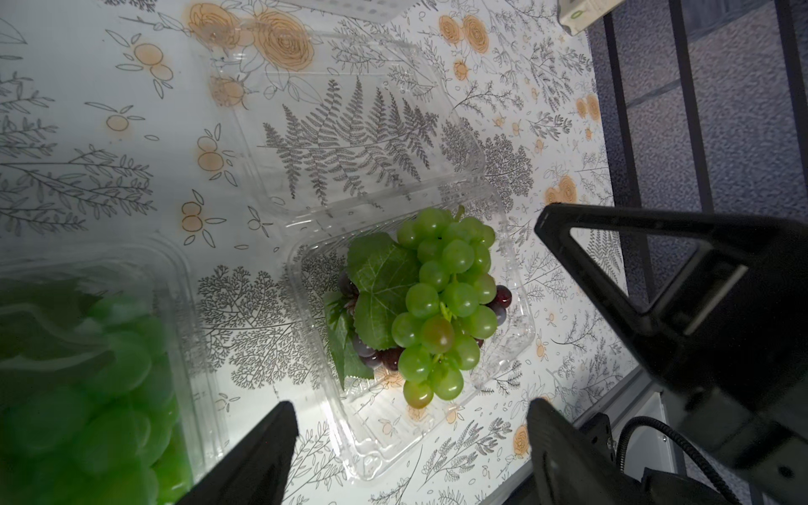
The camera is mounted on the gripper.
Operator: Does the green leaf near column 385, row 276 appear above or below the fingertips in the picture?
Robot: above
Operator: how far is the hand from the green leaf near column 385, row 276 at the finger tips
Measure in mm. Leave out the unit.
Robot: 81
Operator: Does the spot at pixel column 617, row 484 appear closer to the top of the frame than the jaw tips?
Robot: no
